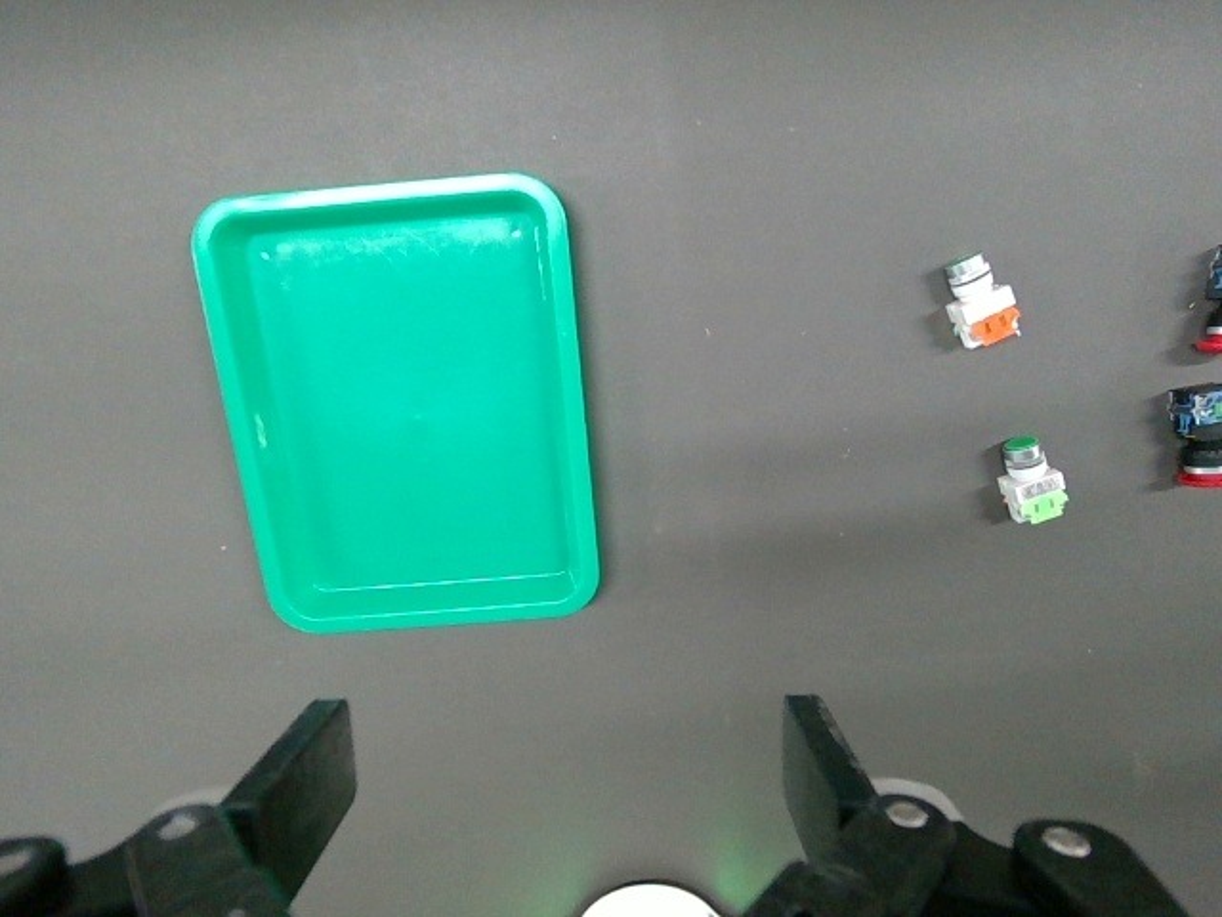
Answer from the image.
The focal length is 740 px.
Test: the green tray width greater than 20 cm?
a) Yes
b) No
a)
